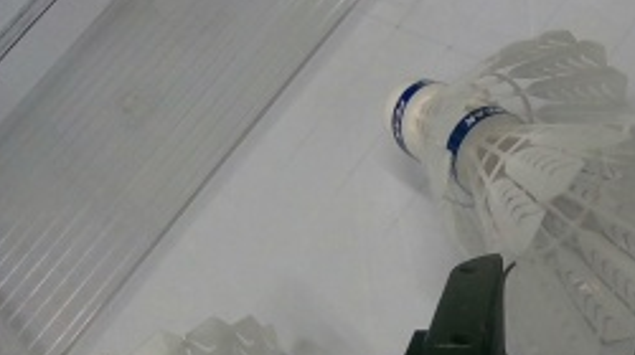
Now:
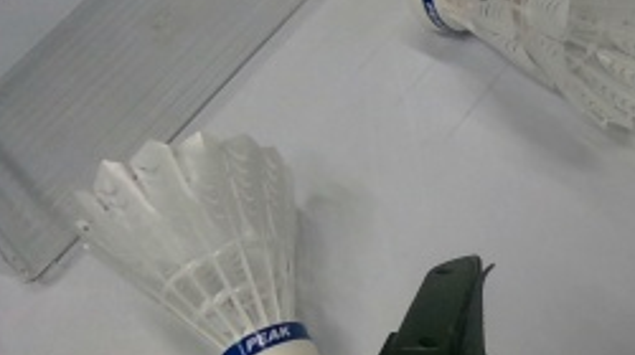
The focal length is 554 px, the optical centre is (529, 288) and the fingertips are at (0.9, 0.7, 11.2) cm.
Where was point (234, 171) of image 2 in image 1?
out of view
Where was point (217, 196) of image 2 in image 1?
out of view
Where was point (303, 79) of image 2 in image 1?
[284, 188]
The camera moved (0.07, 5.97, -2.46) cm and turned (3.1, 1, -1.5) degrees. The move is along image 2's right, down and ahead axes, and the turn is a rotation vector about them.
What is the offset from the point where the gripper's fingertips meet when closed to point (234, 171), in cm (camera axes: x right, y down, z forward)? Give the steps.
Match in image 1: out of view, so can't triangulate
Depth ≈ 16.0 cm
Right of the camera = (x − centre x) × depth ÷ focal length = (234 − 529) × 16.0 ÷ 554 = -8.5 cm
Down from the camera = (y − centre y) × depth ÷ focal length = (171 − 288) × 16.0 ÷ 554 = -3.4 cm
From the fingertips = (right, down, depth) − fingertips = (-8.5, -3.4, 16.0) − (0.9, 0.7, 11.2) = (-9.4, -4.1, 4.8) cm
Is that point where the fingertips would close? no
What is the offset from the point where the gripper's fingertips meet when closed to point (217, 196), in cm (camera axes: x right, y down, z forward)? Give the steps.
Match in image 1: out of view, so can't triangulate
Depth ≈ 15.5 cm
Right of the camera = (x − centre x) × depth ÷ focal length = (217 − 529) × 15.5 ÷ 554 = -8.7 cm
Down from the camera = (y − centre y) × depth ÷ focal length = (196 − 288) × 15.5 ÷ 554 = -2.6 cm
From the fingertips = (right, down, depth) − fingertips = (-8.7, -2.6, 15.5) − (0.9, 0.7, 11.2) = (-9.6, -3.3, 4.3) cm
Is that point where the fingertips would close? no
